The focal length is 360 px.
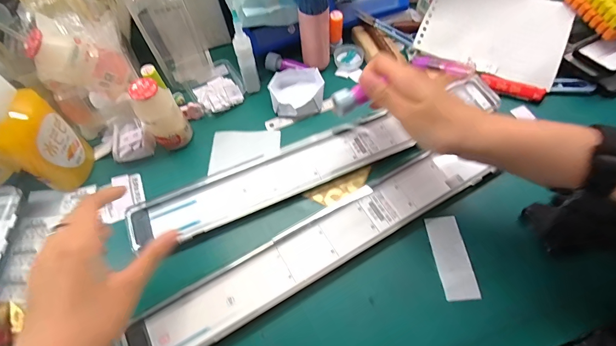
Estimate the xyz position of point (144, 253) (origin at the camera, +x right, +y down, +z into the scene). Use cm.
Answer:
(-13.9, 6.8, 30.4)

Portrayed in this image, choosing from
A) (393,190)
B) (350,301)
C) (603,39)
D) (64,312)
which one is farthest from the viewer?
(603,39)

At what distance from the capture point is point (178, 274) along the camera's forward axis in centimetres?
36.0

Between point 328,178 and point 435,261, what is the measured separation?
144 mm

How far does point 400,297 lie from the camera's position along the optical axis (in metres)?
0.343

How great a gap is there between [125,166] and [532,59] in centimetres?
53.5

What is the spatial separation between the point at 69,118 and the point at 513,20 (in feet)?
1.928

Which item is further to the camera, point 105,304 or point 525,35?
point 525,35

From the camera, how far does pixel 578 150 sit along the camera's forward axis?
277 millimetres

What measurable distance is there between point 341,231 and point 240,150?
6.47 inches

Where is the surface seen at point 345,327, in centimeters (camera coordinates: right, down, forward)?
(3.6, 14.7, 33.9)

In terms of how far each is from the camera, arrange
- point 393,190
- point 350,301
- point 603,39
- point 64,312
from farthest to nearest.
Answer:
point 603,39 → point 393,190 → point 350,301 → point 64,312

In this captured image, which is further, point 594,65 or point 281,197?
point 594,65

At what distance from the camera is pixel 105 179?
0.428 metres

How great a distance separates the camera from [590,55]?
17.53 inches

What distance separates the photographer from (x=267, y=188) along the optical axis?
40.3 cm

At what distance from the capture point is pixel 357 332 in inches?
13.23

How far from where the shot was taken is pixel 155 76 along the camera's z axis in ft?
1.455

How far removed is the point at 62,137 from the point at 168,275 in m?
0.195

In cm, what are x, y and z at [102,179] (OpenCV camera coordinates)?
(-24.8, 0.8, 42.9)

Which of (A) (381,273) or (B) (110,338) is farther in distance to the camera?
(A) (381,273)

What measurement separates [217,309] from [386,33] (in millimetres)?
406

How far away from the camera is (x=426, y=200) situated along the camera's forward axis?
389 mm
